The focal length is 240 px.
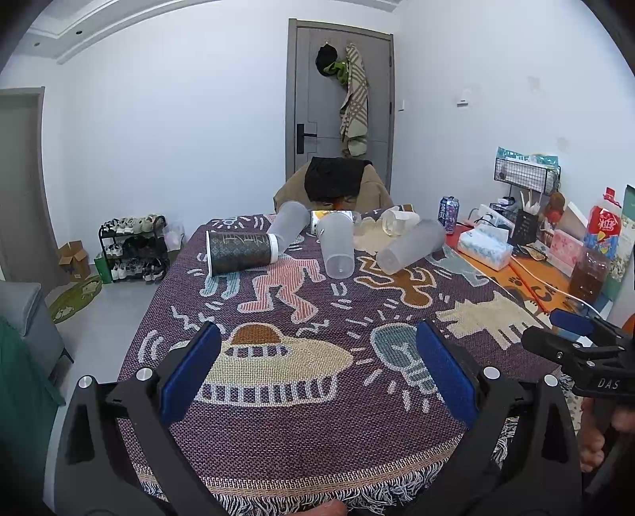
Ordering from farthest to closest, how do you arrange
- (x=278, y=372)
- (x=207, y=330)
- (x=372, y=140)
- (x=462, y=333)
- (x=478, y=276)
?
(x=372, y=140)
(x=478, y=276)
(x=462, y=333)
(x=278, y=372)
(x=207, y=330)

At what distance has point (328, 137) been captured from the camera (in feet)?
5.796

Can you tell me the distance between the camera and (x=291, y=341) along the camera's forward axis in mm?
306

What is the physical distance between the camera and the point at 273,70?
1445 millimetres

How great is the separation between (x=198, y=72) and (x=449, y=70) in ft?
5.787

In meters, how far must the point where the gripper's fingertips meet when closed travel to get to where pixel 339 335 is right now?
0.206

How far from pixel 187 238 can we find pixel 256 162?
867mm

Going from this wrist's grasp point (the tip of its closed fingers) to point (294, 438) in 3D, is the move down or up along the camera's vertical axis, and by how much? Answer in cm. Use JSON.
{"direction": "down", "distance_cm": 14.1}

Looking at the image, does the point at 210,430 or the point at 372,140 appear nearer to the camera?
the point at 210,430

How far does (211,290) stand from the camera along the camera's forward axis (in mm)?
405

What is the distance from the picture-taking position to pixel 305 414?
0.210m

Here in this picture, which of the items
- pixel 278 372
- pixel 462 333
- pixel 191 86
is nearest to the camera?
pixel 278 372

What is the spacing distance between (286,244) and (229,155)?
1.476 m

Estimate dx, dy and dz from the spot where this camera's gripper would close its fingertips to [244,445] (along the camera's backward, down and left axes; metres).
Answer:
(-0.040, 0.146, 0.069)

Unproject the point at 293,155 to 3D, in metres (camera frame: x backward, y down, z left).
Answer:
(-1.777, -0.765, 0.189)

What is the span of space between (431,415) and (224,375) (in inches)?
9.36

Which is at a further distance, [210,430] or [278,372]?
[278,372]

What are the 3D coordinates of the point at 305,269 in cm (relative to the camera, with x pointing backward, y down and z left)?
(-48.4, 3.0, 2.4)

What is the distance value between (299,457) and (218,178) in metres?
1.908

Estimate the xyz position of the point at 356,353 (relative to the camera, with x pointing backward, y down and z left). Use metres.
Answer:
(-0.289, 0.126, -0.049)

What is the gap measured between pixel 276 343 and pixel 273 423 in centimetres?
11.6

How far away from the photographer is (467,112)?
98.9 cm

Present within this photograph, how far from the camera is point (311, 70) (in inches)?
58.80

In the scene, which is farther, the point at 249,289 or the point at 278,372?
the point at 249,289

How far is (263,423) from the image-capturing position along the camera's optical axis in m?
0.197

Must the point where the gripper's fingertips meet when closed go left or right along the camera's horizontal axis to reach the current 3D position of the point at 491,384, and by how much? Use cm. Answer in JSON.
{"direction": "right", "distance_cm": 5.9}

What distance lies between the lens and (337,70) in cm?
147.4
